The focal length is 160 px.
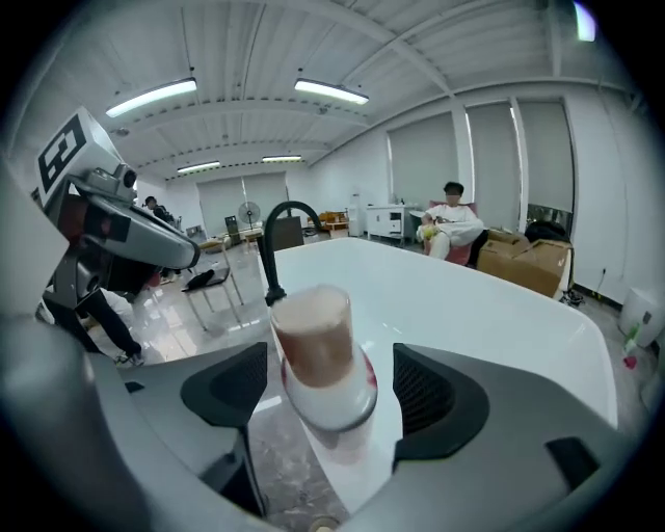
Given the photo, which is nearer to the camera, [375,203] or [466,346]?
[466,346]

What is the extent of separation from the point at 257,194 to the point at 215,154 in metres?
1.748

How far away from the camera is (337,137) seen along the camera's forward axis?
365.8cm

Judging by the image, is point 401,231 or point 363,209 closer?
point 401,231

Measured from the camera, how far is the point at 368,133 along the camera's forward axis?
121.75 inches

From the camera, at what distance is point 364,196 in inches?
151.45

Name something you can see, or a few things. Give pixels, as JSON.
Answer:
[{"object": "bottle", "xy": [318, 353]}]

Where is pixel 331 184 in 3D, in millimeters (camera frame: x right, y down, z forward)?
(-30, -2646, 4772)

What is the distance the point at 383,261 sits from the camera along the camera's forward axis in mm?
908

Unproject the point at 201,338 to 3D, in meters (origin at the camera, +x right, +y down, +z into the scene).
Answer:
(-1.090, 0.601, 1.003)

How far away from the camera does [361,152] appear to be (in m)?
3.472

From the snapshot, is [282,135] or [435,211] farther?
[282,135]

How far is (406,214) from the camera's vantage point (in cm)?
270.8

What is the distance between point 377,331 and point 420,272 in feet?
1.386

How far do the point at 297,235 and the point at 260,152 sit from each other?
317.6 cm

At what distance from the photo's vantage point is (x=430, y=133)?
2.109m

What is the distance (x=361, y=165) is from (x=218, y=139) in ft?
11.511

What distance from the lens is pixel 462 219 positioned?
1.417 metres
